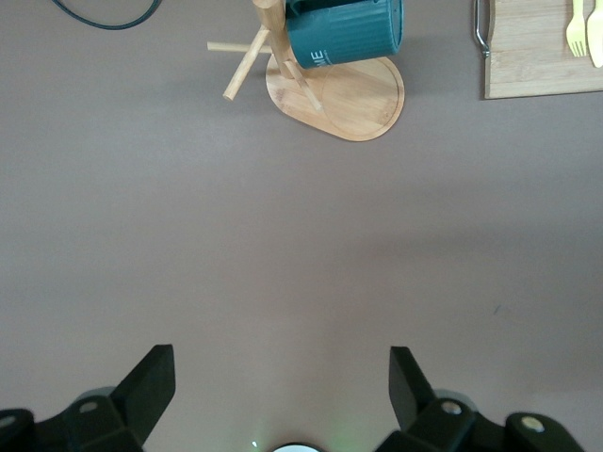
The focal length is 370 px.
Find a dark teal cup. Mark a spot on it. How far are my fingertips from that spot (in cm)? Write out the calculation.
Where the fingertips would meet: pixel (281, 368), depth: about 16.4 cm
Dark teal cup: pixel (344, 32), depth: about 33.0 cm
Forward = object depth - fingertip depth = 33.0 - 16.4 = 16.6 cm
Right of the fingertips: about 4.7 cm
Down from the fingertips: about -24.2 cm
Straight-line distance = sqrt(forward^2 + right^2 + down^2) = sqrt(16.6^2 + 4.7^2 + (-24.2)^2) = 29.7 cm
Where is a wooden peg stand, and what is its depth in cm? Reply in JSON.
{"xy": [349, 104], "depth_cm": 56.9}
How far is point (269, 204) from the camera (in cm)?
61.2
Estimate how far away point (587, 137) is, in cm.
58.1
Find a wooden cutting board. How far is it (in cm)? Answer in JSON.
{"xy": [537, 56], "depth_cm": 54.5}
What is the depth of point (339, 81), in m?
0.562
